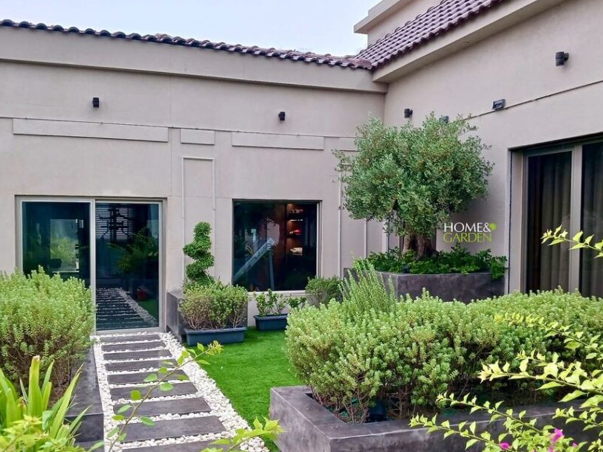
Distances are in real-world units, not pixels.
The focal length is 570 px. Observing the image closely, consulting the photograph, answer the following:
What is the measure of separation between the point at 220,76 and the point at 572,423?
25.9ft

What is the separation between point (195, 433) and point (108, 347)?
13.7 ft

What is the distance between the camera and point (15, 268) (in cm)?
857

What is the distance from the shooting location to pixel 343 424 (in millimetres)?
3593

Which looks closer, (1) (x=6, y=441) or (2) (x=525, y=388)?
(1) (x=6, y=441)

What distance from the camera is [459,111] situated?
9004 mm

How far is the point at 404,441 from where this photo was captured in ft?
11.5

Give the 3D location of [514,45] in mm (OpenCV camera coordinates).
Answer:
(2902, -2450, 7861)

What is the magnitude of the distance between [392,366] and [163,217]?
266 inches

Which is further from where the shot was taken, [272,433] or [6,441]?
[272,433]

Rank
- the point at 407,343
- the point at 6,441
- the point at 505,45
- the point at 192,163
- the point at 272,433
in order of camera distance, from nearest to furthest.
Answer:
1. the point at 6,441
2. the point at 272,433
3. the point at 407,343
4. the point at 505,45
5. the point at 192,163

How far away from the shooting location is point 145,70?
9.50 m

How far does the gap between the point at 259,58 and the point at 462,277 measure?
5.26 m

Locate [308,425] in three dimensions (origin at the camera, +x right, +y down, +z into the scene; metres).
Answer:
(0.05, 1.30, 3.62)

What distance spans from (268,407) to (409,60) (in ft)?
21.6

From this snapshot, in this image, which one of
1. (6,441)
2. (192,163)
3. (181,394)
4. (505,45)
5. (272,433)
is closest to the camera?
(6,441)

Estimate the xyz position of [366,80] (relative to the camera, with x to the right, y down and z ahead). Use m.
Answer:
(1.22, -2.75, 10.86)

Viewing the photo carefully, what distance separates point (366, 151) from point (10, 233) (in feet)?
18.7

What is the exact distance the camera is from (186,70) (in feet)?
31.9

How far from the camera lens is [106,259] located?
942cm

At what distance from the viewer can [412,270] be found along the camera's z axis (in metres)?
8.17

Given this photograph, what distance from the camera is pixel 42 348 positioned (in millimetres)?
3993
